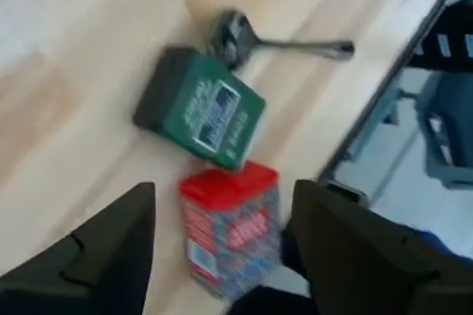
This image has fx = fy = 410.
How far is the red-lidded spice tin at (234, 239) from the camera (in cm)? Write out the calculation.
Actual size ≈ 9.0 cm
Opposite edges: (227, 171), (240, 295)
Size in pixels = sqrt((240 - 227)^2 + (295 - 171)^2) = 125 px
Depth = focal length * actual size / size in pixels = 410 * 9.0 / 125 = 29.5 cm
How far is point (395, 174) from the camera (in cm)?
228.8
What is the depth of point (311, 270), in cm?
9.4
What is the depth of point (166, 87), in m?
0.25
